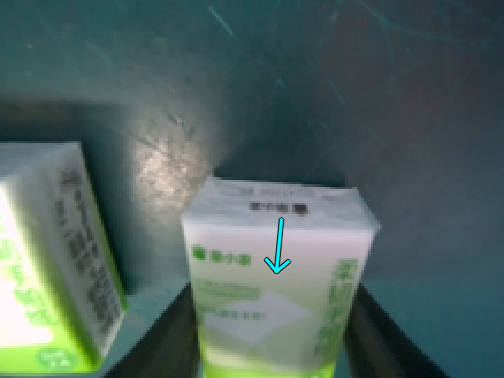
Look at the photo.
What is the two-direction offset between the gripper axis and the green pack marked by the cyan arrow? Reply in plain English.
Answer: 0.2 centimeters to the left and 3.5 centimeters up to line up with the green pack marked by the cyan arrow.
